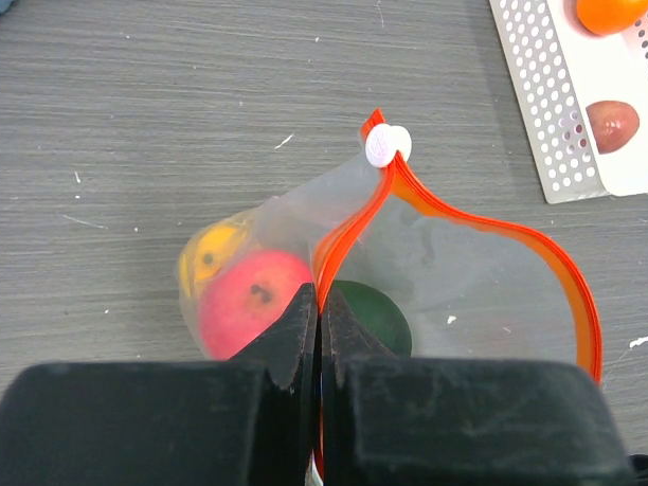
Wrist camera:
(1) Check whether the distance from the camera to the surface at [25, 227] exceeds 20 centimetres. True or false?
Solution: True.
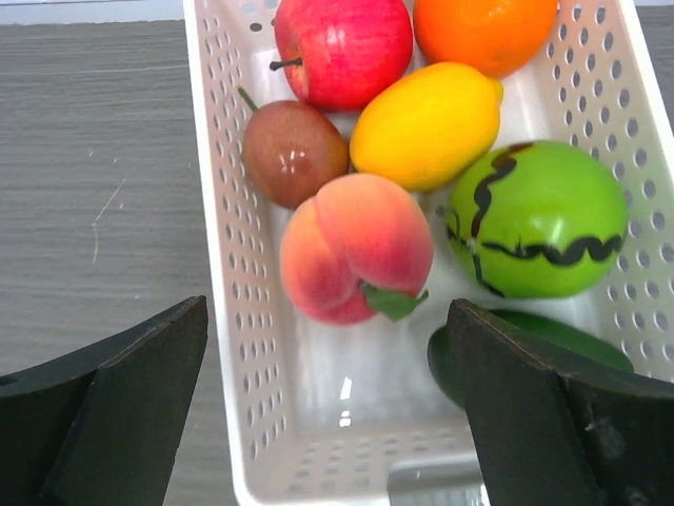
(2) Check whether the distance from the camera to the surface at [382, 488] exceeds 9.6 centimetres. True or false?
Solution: True.
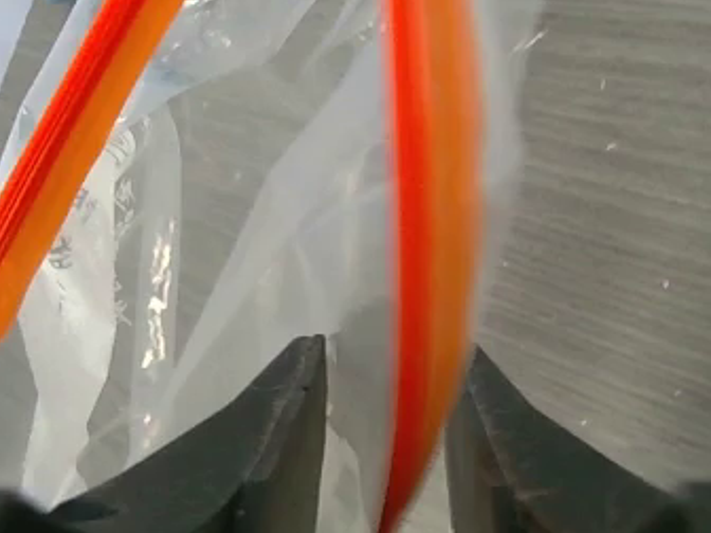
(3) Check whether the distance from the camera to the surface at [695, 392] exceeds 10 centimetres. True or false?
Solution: True.
